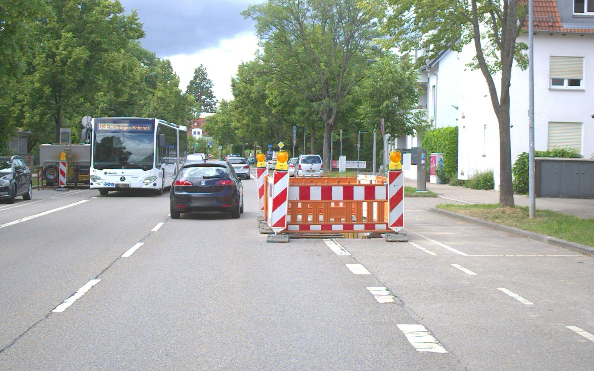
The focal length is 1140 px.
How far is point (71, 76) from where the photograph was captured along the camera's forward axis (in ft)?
193

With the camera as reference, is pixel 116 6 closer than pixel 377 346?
No

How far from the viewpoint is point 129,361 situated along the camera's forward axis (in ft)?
28.3

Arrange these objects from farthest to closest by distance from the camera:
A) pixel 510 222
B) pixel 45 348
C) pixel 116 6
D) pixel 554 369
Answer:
pixel 116 6, pixel 510 222, pixel 45 348, pixel 554 369

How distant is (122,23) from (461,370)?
53.5 meters

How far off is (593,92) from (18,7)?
23.2 meters

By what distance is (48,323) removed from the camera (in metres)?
10.5

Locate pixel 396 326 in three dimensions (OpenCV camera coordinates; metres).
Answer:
(0.92, 1.29, 10.52)

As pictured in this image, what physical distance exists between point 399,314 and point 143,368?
3.59 metres

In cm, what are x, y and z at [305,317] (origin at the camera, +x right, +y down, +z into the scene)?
(8, 127, 1107)

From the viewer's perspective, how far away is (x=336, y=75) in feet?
260

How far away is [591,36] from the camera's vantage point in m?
46.7

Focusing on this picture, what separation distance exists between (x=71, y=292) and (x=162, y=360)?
176 inches

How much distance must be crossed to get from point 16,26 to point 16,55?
1216 mm

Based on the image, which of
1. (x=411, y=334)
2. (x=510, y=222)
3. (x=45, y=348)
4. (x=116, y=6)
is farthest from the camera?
(x=116, y=6)

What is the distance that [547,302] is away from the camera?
12.2 m

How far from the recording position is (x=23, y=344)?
9376mm

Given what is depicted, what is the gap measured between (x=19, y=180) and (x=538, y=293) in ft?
83.9

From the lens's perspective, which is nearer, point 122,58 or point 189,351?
point 189,351

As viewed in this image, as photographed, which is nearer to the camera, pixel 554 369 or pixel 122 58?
pixel 554 369

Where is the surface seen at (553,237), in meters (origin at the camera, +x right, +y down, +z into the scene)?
(4.70, 0.95, 20.93)

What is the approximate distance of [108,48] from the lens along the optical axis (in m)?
61.6

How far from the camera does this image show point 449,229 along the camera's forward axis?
24.5m
